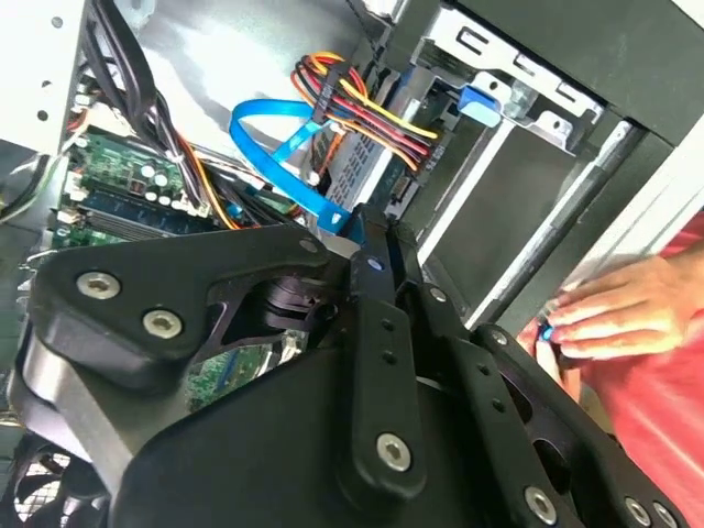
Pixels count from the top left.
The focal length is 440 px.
[INFO] estimated depth of pixel 526,171 (inches): 10
[INFO] pixel 37,512 distance from lens (inches): 12
[INFO] pixel 633,420 camera range (inches): 25
[INFO] depth to pixel 310,152 (inches): 12
[INFO] distance from camera to pixel 359,470 (inches): 2
[INFO] pixel 95,194 depth estimate (inches): 12
[INFO] line length pixel 310,152 to pixel 526,171 (inches): 6
